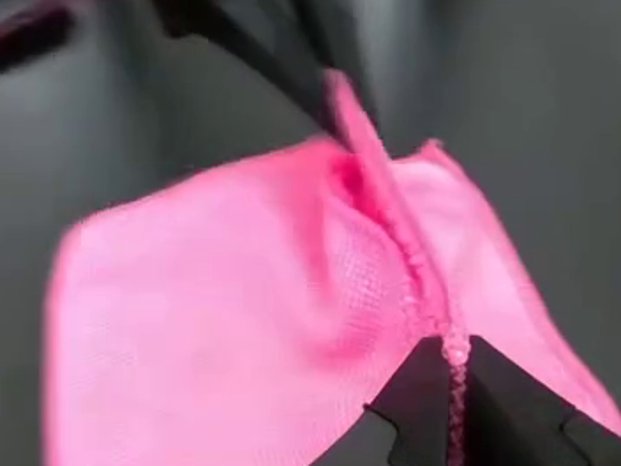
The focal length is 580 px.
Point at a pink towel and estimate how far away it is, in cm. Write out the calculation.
Pixel: (253, 288)
Endpoints: (48, 310), (512, 250)
Apparent size = sqrt((512 - 48)**2 + (310 - 250)**2) = 468 px
Physical size ~ 17.2 cm
Depth = focal length * physical size / apparent size = 580 * 17.2 / 468 = 21.3 cm
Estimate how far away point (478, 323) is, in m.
0.200
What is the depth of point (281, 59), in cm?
17.2
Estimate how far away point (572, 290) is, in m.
0.216
